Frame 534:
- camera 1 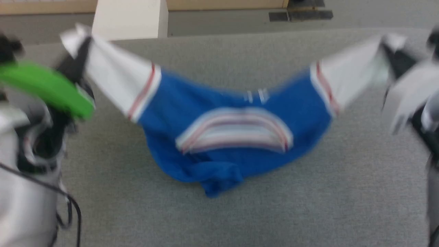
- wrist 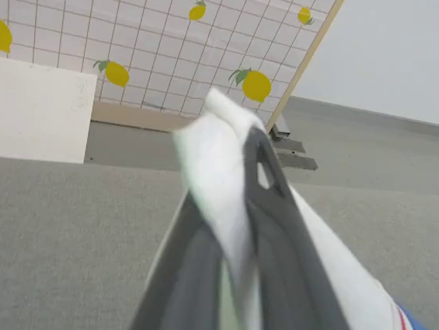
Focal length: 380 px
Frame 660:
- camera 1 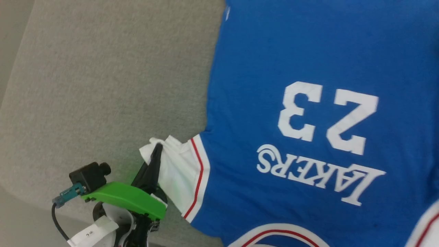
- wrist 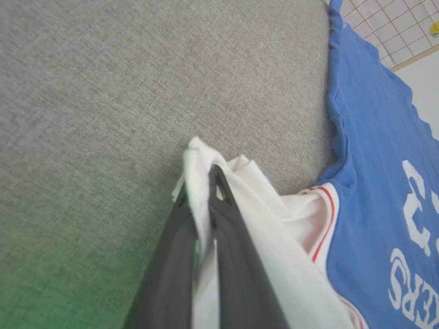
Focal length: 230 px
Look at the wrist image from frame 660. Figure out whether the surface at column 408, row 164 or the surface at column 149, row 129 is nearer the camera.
surface at column 149, row 129
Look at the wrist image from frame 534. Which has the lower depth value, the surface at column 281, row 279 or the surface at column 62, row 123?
surface at column 281, row 279
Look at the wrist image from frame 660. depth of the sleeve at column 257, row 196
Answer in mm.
107
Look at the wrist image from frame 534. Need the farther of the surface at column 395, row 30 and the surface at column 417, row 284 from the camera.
surface at column 395, row 30
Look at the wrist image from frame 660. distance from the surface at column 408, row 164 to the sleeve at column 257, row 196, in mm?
216
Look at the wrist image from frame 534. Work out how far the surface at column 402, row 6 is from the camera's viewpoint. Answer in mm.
1048
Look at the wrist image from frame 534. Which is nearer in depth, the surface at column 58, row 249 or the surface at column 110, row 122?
surface at column 58, row 249
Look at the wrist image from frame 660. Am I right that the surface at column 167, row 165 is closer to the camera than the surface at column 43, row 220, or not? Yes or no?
No
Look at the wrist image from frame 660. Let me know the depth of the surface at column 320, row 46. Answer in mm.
199
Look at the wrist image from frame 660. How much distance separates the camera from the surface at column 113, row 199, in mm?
84
